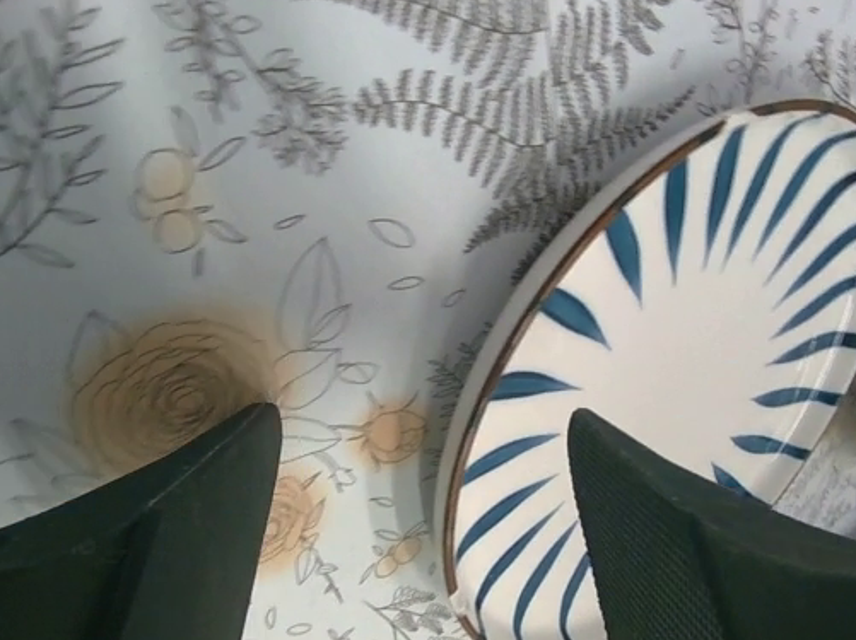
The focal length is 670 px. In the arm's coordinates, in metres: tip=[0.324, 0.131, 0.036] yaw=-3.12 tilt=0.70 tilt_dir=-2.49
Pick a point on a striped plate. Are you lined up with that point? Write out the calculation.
Striped plate: pixel (694, 355)
Going straight down, the gripper lands at: (372, 383)
Gap right in the picture ≈ 0.119 m
Gap up in the picture ≈ -0.025 m (as if seen from straight overhead; perspective puts the point's pixel above the landing spot)
Picture right, in the arm's axes = (cos(yaw), sin(yaw)) = (cos(-3.12), sin(-3.12)) = (-1.000, -0.022)
Picture up, in the arm's axes = (-sin(yaw), cos(yaw)) = (0.022, -1.000)
Move = gap right × picture right + gap up × picture up = 0.119 × (-1.000, -0.022) + (-0.025) × (0.022, -1.000) = (-0.120, 0.022) m
Target = tip + move = (0.324, 0.131) + (-0.120, 0.022) = (0.204, 0.153) m
Length of the move = √((-0.120)² + 0.022²) = 0.122 m
Lined up (within 0.02 m)? 0.122 ≥ 0.02, so no
